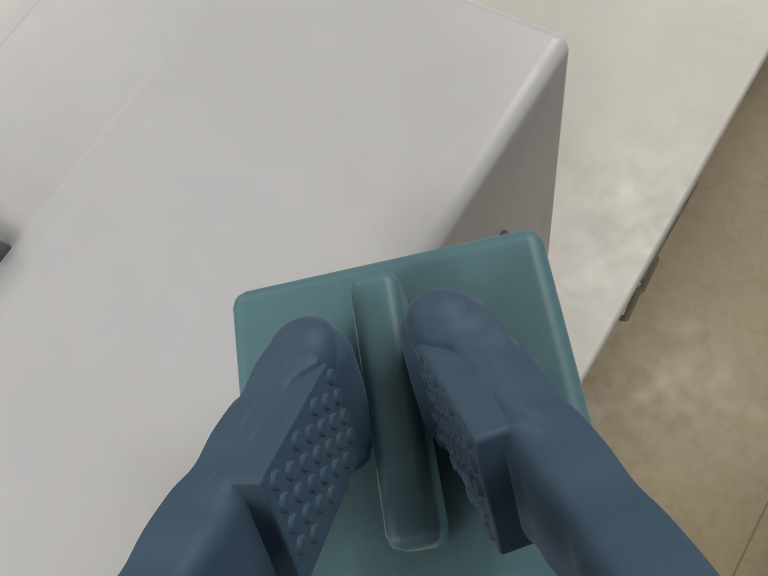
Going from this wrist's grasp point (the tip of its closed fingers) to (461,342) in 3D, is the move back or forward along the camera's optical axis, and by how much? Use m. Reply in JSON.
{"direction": "back", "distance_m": 0.021}

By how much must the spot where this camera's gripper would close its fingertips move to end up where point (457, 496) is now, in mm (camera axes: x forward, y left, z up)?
(3, -13, -25)

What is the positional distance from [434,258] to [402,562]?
6.3 centimetres

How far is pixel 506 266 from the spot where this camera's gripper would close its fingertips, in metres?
0.04

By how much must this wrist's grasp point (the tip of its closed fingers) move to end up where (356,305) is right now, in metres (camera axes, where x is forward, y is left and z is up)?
(0.003, 0.006, 0.012)

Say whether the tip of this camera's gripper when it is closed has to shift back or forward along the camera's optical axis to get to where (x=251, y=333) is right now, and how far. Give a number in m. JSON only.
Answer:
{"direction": "forward", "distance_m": 0.023}

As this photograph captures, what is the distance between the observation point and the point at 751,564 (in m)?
1.32

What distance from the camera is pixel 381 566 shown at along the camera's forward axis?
0.446 ft

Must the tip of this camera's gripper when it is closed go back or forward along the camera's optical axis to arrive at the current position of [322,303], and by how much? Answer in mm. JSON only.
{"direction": "forward", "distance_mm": 22}

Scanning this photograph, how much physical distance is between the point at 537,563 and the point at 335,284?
7.0 cm

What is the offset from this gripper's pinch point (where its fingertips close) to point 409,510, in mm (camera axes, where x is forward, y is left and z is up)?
(-13, -4, -23)

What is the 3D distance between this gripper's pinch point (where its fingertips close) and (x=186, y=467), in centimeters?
9.5

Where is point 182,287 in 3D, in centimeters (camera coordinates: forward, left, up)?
(22.3, 6.3, 0.0)

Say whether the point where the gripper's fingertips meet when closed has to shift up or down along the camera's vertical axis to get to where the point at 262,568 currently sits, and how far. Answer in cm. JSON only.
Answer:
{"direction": "down", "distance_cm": 2.5}

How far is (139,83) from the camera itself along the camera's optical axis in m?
0.26

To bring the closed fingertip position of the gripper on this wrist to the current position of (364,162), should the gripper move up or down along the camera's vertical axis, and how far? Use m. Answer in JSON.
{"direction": "up", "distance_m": 0.055}

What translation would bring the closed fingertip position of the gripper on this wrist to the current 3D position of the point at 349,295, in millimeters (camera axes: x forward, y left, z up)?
(21, 8, 14)

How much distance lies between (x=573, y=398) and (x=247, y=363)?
69 mm

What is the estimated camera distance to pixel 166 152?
243mm

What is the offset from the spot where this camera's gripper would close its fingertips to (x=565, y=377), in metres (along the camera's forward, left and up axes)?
(0.007, -0.035, -0.003)
